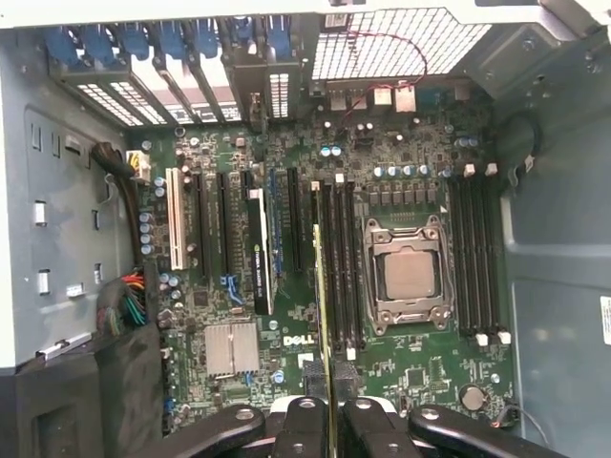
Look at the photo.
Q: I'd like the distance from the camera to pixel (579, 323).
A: 26.0 cm
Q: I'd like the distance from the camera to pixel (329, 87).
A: 31.4 cm
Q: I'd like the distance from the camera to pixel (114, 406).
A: 22.5 cm
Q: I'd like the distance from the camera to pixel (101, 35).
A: 20.6 cm
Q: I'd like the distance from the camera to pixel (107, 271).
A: 28.0 cm
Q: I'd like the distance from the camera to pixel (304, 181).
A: 33.6 cm
